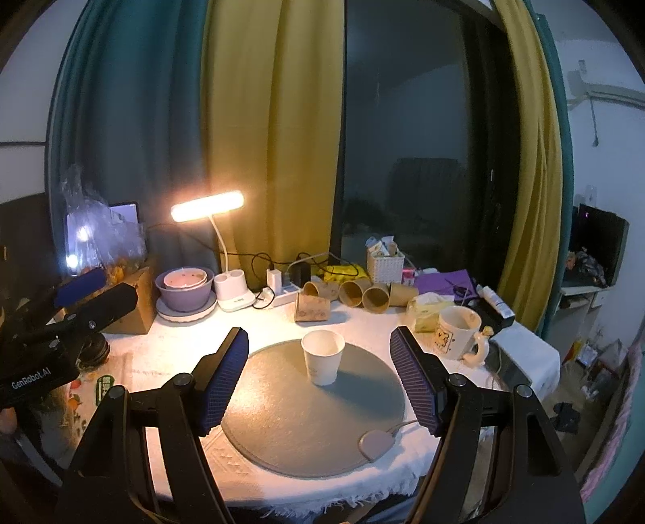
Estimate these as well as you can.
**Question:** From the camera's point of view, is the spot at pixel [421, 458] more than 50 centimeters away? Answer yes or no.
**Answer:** No.

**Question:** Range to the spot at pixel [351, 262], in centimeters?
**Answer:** Approximately 85.1 centimeters.

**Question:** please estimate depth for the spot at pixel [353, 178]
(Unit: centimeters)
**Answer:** Approximately 83.5 centimeters.

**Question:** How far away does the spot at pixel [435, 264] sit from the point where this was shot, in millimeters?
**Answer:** Approximately 1164 millimeters.

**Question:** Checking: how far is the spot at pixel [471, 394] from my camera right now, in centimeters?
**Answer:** Approximately 6.3 centimeters.

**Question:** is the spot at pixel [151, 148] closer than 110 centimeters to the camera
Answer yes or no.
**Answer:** Yes.

